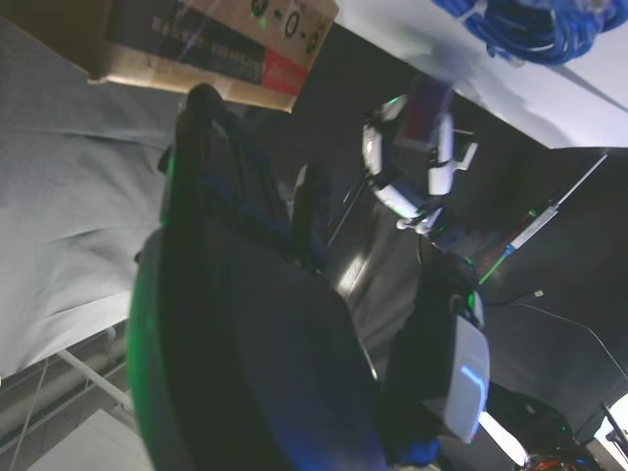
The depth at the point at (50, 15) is 15.0cm.
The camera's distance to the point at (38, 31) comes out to 15.3cm.
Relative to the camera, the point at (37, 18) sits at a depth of 15.1cm.
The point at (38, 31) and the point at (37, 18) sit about 0.7cm from each other.
